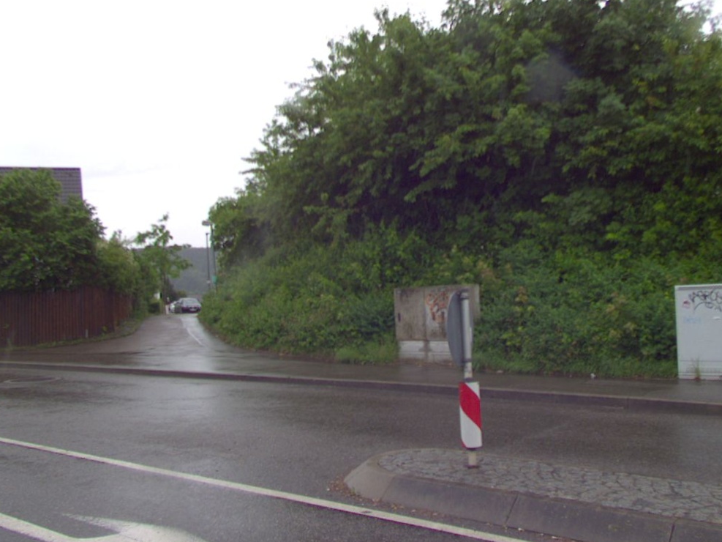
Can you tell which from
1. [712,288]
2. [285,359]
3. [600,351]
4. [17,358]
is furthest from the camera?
[17,358]

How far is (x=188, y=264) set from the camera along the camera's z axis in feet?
159

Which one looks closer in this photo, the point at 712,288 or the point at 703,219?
the point at 712,288

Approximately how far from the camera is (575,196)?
15.4 metres

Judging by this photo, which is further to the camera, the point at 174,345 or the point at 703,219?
the point at 174,345

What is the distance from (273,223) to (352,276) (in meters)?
8.88

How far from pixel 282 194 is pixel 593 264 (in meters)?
10.8

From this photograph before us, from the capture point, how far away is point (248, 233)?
31.6 meters

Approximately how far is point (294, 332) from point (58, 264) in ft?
29.8

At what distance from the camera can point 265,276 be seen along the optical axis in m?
23.2

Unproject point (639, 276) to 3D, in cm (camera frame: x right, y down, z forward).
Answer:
(545, 10, 1430)

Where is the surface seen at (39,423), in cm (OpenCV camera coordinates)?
(-417, 193, 941)

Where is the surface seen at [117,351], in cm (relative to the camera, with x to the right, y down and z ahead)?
(-716, 229, 2138)

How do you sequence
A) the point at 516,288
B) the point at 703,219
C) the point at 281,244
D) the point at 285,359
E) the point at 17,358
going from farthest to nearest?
the point at 281,244 > the point at 17,358 > the point at 285,359 > the point at 703,219 > the point at 516,288

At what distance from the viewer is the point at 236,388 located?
1289 cm

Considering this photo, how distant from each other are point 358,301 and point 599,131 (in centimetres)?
625

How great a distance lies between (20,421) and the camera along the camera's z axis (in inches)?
384

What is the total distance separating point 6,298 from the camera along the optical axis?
892 inches

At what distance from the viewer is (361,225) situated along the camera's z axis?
21602 mm

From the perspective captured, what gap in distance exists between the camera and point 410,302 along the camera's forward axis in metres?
15.6

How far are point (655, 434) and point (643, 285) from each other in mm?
2825

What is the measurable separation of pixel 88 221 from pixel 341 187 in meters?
8.59
